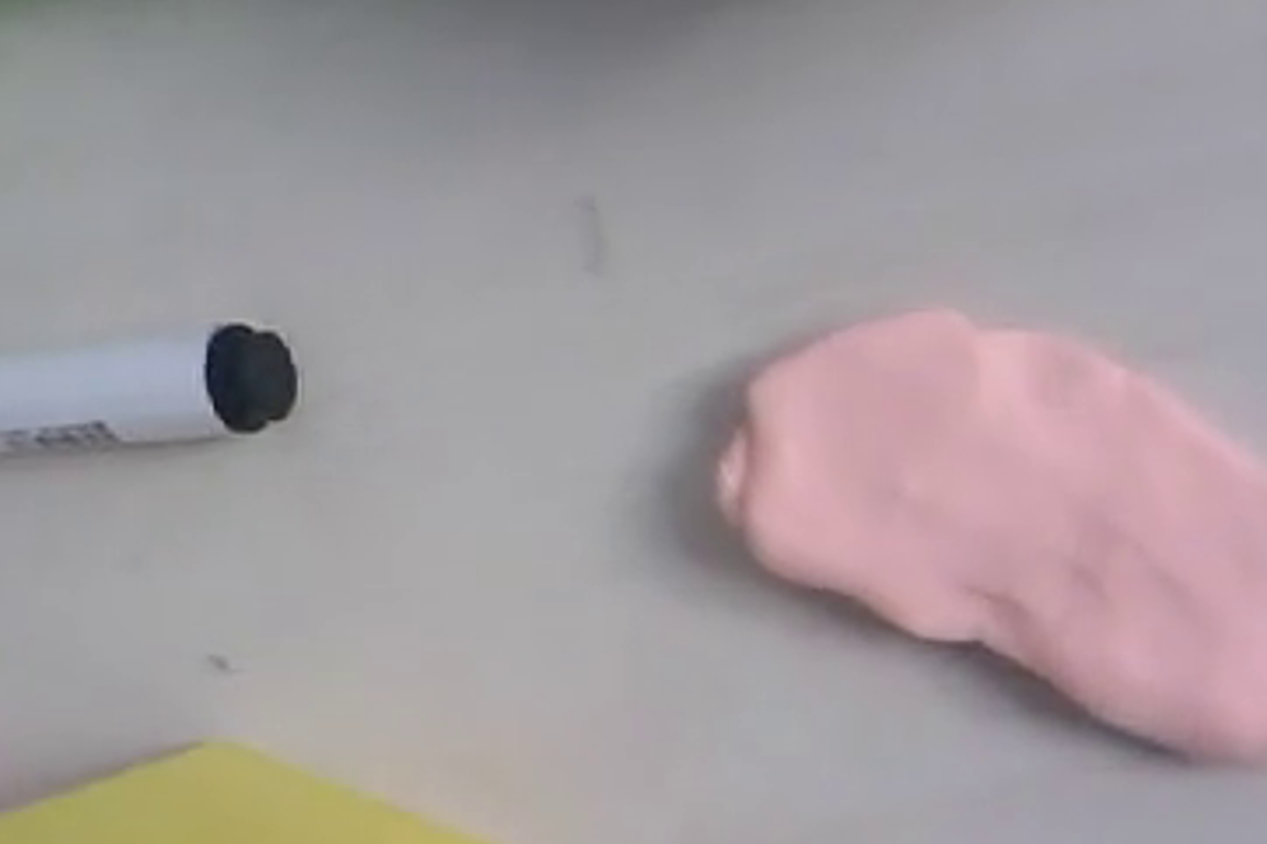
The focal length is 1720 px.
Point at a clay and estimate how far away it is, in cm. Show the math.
Pixel: (1002, 488)
Edges: (1002, 652), (1128, 368)
Span in the image = √((1128 - 1002)² + (652 - 368)²) = 311 px
Physical span ≈ 3.8 cm
Distance from the camera = focal length · physical span / span in the image = 1720 · 3.8 / 311 = 21.0 cm
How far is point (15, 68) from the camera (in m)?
0.26
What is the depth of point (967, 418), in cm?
21.4
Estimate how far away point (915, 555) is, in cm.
21.7
